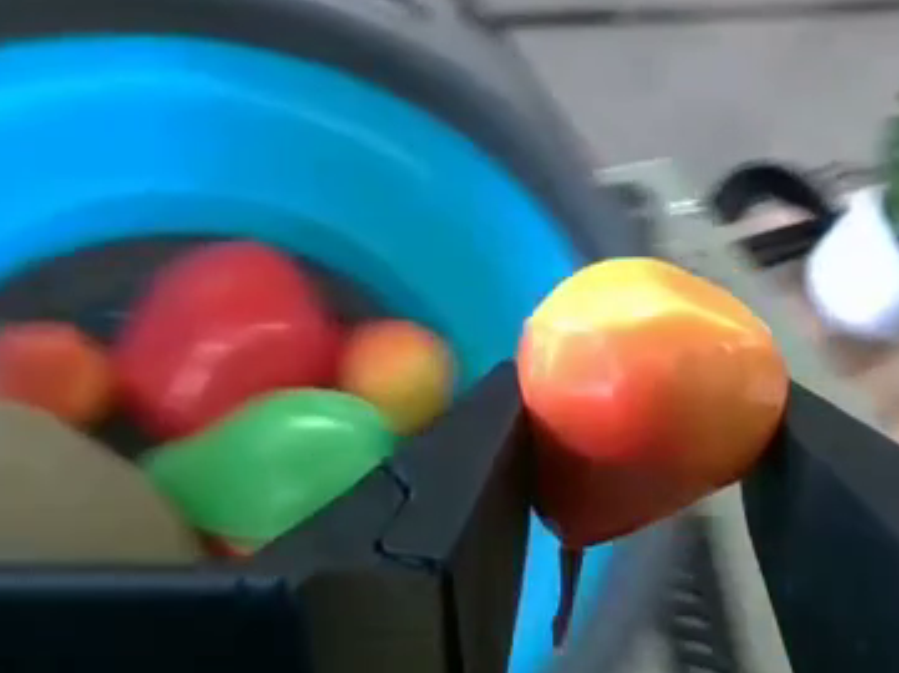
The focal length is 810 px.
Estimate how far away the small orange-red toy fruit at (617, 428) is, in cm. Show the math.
Actual size ≈ 2.6 cm
Edges: (528, 324), (683, 506)
Size in pixels = √((683 − 528)² + (506 − 324)²) = 239 px
Distance = focal length × actual size / size in pixels = 810 × 2.6 / 239 = 8.8 cm
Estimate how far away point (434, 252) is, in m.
0.231
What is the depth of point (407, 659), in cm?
5.0
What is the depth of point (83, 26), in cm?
19.1
